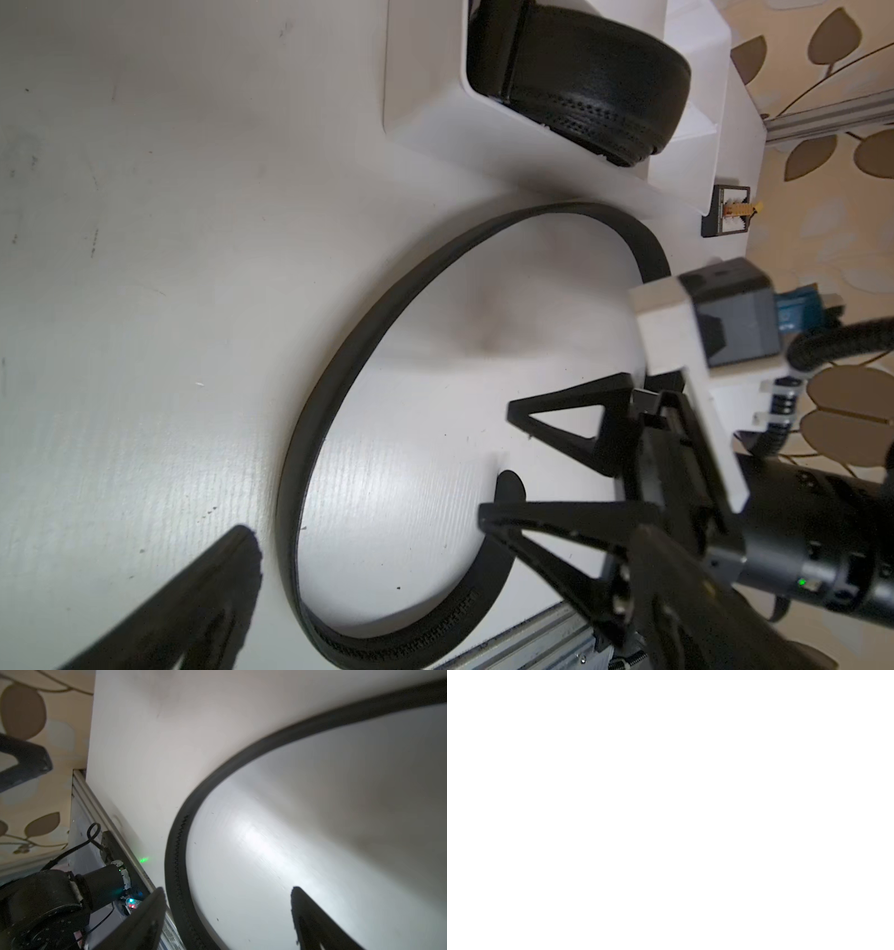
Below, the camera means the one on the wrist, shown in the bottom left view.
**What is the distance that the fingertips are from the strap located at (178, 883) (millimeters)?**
150 millimetres

